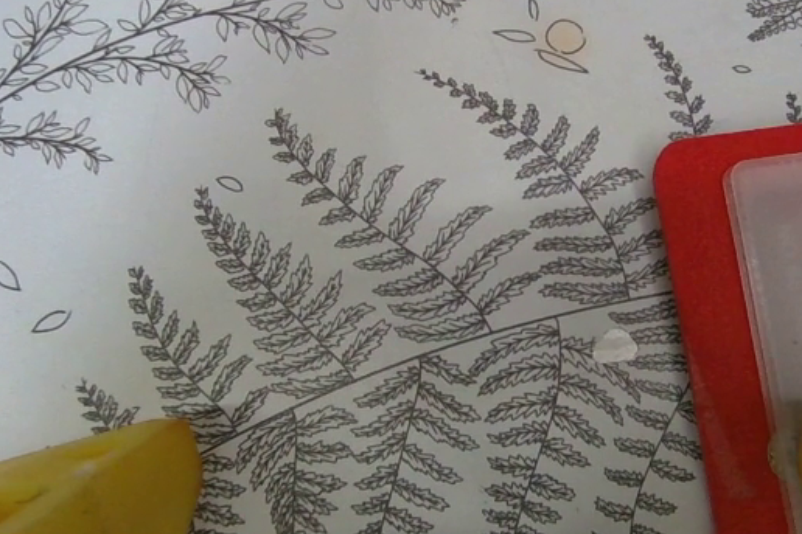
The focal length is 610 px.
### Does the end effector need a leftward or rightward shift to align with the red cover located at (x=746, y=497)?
right

